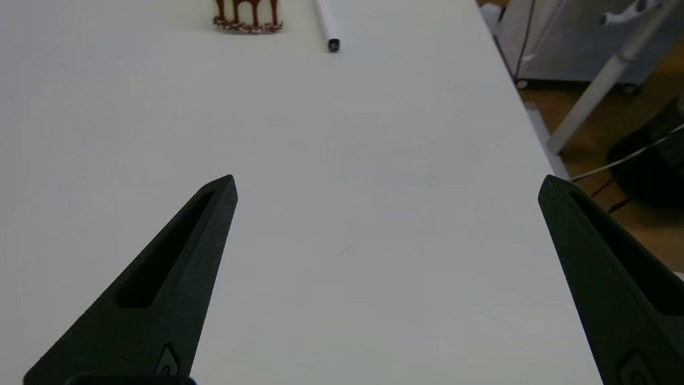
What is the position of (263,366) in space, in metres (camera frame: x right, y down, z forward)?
(-0.050, 0.110, 0.247)

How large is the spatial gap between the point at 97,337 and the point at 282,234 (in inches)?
9.33

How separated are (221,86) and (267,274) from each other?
214mm

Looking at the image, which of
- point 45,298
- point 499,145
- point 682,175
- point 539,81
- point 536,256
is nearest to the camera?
point 45,298

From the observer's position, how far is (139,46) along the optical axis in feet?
1.410

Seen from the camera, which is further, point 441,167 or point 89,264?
point 441,167

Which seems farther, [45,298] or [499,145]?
[499,145]

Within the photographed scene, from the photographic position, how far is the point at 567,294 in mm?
299

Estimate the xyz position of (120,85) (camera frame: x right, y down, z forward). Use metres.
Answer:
(-0.214, -0.103, 0.389)

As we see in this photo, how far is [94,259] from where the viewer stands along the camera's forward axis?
27.5 centimetres

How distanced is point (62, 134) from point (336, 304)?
0.898 ft

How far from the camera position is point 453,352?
266 mm

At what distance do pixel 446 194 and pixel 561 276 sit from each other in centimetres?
11.3

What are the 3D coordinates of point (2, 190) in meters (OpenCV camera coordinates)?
(-0.253, -0.002, 0.299)

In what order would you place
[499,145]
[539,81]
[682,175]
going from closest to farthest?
[499,145], [682,175], [539,81]

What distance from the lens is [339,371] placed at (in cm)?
25.1

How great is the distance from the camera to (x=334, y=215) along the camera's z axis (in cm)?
32.5

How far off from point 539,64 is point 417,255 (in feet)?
4.737

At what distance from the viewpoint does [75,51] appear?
414 millimetres

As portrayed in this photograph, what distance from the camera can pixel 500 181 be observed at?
0.369 metres

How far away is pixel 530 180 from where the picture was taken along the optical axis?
0.374 meters

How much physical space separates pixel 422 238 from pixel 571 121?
125.0 centimetres

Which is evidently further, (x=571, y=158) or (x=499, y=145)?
(x=571, y=158)
